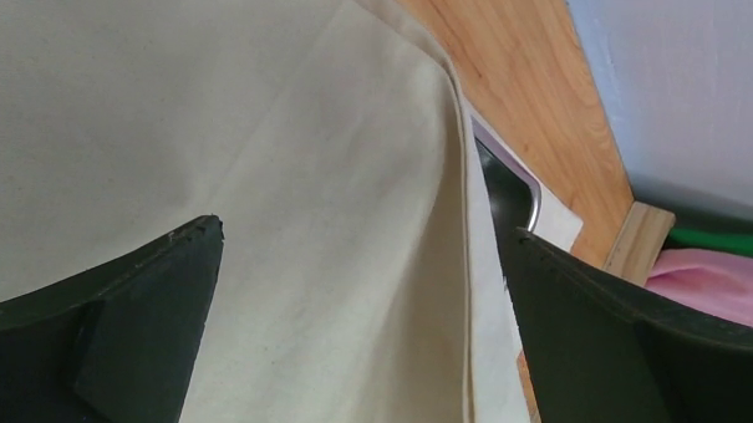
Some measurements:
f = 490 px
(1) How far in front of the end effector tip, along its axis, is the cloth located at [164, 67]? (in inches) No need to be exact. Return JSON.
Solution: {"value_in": 2}
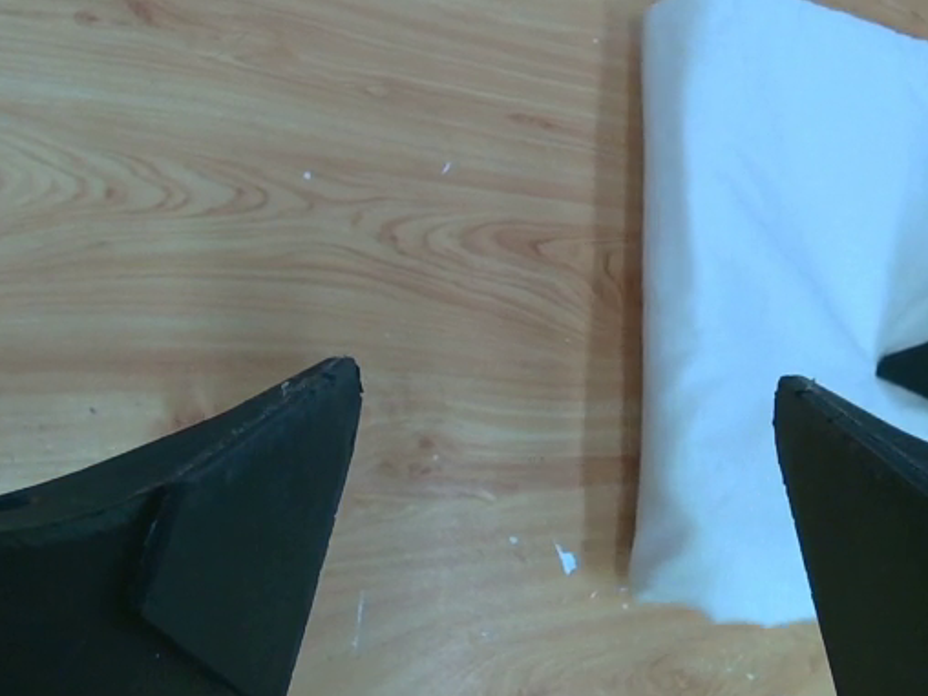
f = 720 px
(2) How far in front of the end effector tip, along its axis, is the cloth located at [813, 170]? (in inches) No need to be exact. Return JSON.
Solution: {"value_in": 8}
